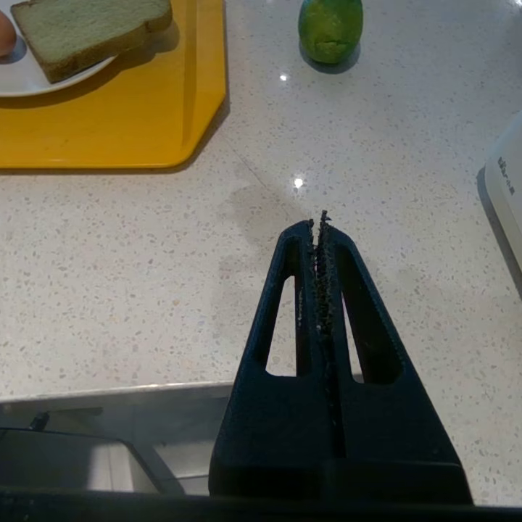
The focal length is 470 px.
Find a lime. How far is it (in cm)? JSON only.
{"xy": [329, 33], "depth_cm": 42.7}
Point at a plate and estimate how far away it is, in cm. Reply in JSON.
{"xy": [7, 77], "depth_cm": 40.9}
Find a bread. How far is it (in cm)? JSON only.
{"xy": [78, 31], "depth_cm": 40.9}
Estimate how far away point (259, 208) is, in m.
0.378
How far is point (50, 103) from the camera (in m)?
0.410
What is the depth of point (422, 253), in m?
0.372
